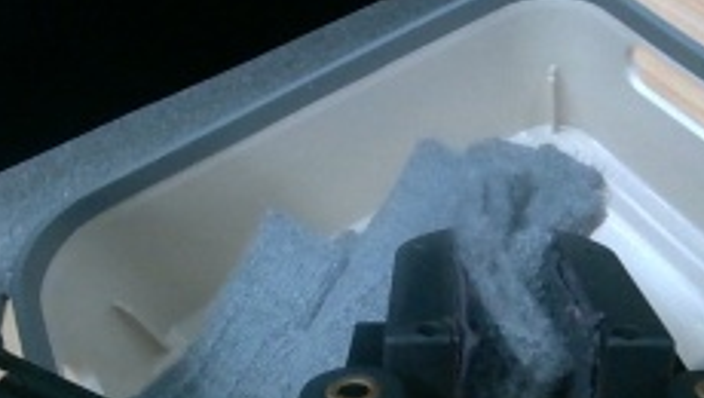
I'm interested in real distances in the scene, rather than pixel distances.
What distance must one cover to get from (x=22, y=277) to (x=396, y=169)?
0.548 ft

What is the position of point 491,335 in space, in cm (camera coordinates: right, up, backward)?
(2.0, -1.9, -9.1)

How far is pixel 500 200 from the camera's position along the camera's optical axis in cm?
15.2

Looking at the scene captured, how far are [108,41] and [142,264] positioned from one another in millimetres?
763

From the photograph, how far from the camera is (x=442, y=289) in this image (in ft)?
0.28

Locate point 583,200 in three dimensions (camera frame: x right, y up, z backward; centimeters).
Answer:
(5.5, 0.0, -15.3)

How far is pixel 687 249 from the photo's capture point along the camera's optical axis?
28.3 centimetres

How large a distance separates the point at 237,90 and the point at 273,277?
113.2 cm

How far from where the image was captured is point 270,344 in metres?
0.16

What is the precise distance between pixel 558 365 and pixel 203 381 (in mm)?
99

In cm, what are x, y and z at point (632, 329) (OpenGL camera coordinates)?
(3.3, -1.5, -7.4)

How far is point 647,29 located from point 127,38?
85.7cm

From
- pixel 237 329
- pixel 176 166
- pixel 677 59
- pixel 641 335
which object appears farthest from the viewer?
pixel 176 166

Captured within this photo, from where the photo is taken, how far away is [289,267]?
0.558ft

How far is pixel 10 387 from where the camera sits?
0.389 feet

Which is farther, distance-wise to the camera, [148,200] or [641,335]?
[148,200]

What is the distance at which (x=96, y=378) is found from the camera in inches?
10.57

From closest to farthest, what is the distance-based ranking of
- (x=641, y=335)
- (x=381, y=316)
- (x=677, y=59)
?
(x=641, y=335), (x=381, y=316), (x=677, y=59)

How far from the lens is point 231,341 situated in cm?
16.4

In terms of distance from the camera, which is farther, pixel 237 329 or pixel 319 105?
pixel 319 105

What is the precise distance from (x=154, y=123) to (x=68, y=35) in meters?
0.32

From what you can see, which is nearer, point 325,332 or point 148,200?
point 325,332

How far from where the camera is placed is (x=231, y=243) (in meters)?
0.31
